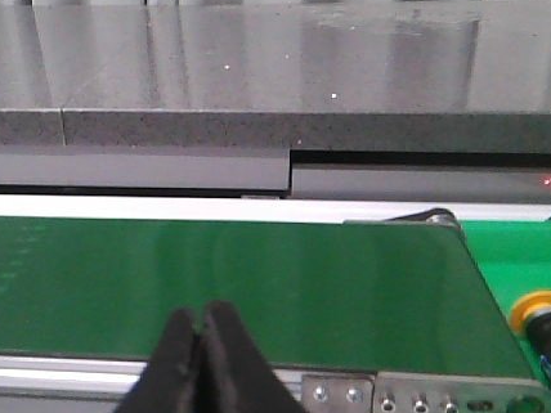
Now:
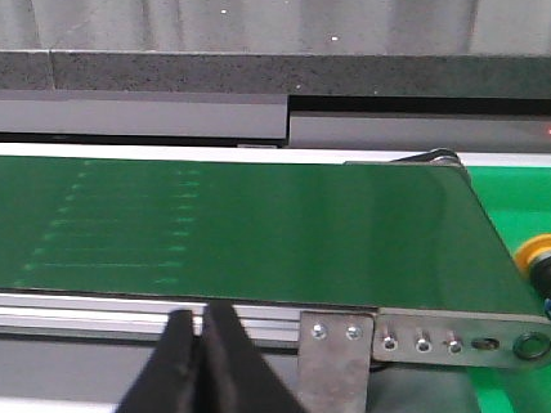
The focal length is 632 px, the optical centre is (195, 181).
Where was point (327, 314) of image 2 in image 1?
[328, 377]
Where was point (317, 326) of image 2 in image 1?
[318, 389]
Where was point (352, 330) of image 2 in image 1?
[352, 392]
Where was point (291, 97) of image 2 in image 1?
[293, 151]
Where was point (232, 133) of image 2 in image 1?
[236, 184]
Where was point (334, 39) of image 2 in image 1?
[333, 96]
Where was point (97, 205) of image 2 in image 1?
[106, 265]
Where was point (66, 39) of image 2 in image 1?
[76, 97]
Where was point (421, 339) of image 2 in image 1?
[419, 401]
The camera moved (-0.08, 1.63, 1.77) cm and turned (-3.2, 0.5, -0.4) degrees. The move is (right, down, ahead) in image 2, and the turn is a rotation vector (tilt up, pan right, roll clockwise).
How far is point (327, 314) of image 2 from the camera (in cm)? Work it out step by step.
Match in image 1: (328, 377)
Lens distortion: small
Without the rotation = (328, 377) rotated by (3.2, -0.5, 0.4) degrees = (319, 340)
Parallax in y = 340 - 314 = 26 px
Pixels from centre = 340 - 181 = 159 px
Depth = (focal length * move down - pixels from centre * move ahead) / parallax = (632 * 1.63 - 159 * 1.77) / 26 = (1030.16 - 281.43) / 26 = 748.73 / 26 = 28.8 cm
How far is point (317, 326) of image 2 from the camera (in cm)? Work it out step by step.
Match in image 1: (318, 389)
Lens distortion: small
Without the rotation = (318, 389) rotated by (3.2, -0.5, 0.4) degrees = (309, 351)
Parallax in y = 351 - 326 = 25 px
Pixels from centre = 351 - 181 = 170 px
Depth = (focal length * move down - pixels from centre * move ahead) / parallax = (632 * 1.63 - 170 * 1.77) / 25 = (1030.16 - 300.9) / 25 = 729.26 / 25 = 29.2 cm
